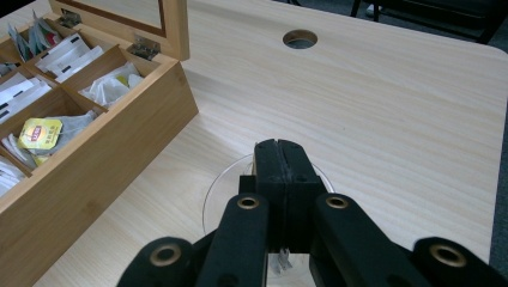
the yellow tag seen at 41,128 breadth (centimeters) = 3.1
